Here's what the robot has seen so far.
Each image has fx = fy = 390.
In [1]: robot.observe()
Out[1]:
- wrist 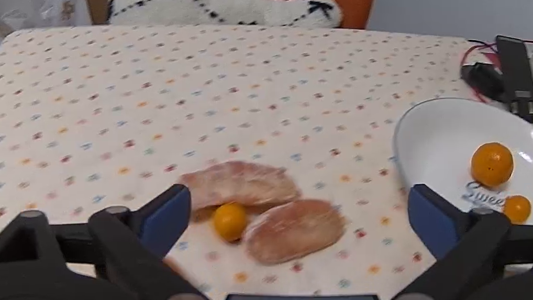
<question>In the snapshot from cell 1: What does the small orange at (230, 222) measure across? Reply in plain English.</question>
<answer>Around 24 millimeters across.</answer>
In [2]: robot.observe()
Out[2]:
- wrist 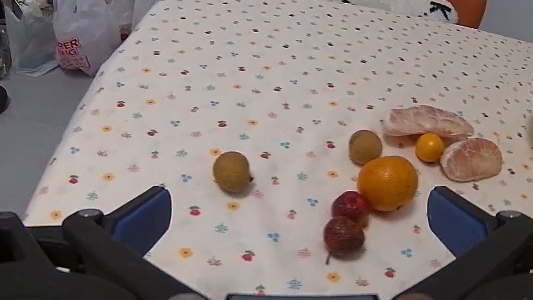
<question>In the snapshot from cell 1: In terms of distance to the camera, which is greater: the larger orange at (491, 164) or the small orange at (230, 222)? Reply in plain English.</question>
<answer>The larger orange, I'd say.</answer>
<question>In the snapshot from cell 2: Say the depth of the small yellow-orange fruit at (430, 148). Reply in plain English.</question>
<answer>Maybe 311 millimeters.</answer>
